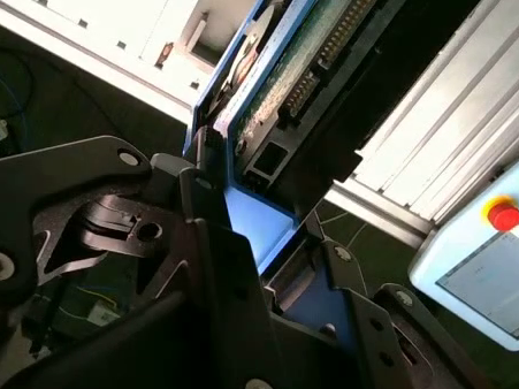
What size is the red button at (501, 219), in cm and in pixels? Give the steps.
Real size ≈ 2.8 cm
Edges: (494, 227), (514, 207)
Size in the image = √((514 − 494)² + (227 − 207)²) = 28 px
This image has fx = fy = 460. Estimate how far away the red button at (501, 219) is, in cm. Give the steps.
Depth = focal length × real size ÷ size in the image = 460 × 2.8 ÷ 28 = 46.0 cm
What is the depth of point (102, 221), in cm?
10.8
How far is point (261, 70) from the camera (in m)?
0.15
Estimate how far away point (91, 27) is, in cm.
42.6
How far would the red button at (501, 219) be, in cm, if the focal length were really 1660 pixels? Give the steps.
Depth = focal length × real size ÷ size in the image = 1660 × 2.8 ÷ 28 = 166.0 cm
